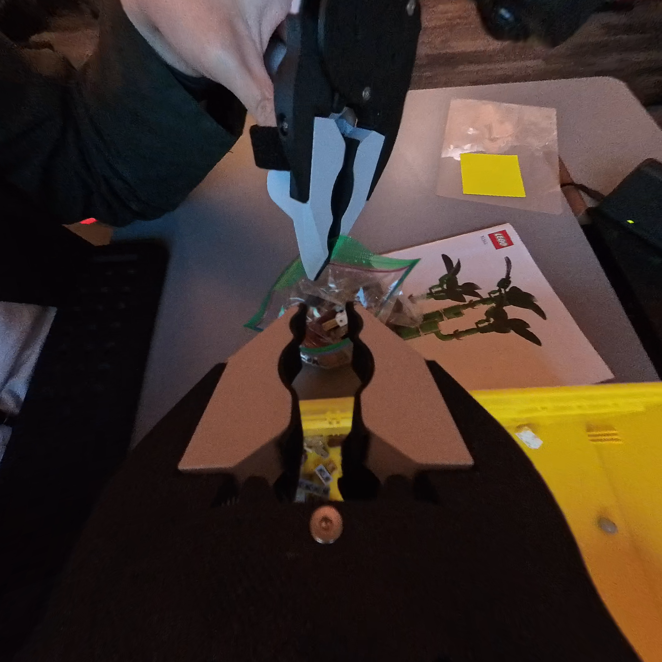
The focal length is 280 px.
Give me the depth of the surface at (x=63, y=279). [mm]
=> About 300 millimeters
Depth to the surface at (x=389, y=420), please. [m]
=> About 0.074 meters
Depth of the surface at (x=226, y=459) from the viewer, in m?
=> About 0.065 meters
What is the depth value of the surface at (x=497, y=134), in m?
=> About 0.403 meters
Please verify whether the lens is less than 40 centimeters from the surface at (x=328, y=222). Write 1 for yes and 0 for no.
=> 1
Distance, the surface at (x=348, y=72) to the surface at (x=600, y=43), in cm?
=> About 287.4 centimeters
